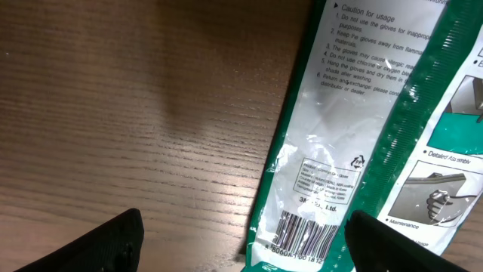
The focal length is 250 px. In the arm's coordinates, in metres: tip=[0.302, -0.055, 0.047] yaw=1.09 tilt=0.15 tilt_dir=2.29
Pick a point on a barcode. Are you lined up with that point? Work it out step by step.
Barcode: pixel (304, 238)
Where the gripper would land: (236, 161)
Error right in the image ≈ 0.044 m
Error up in the image ≈ -0.049 m
Image right, in the arm's axes = (cos(yaw), sin(yaw)) = (cos(1.09), sin(1.09)) = (0.462, 0.887)
Image up, in the arm's axes = (-sin(yaw), cos(yaw)) = (-0.887, 0.462)
Move = error right × image right + error up × image up = 0.044 × (0.462, 0.887) + (-0.049) × (-0.887, 0.462) = (0.064, 0.016) m
Target = tip + move = (0.302, -0.055) + (0.064, 0.016) = (0.366, -0.039) m
Length of the move = √(0.064² + 0.016²) = 0.066 m
Lined up (within 0.02 m)? 0.066 ≥ 0.02, so no
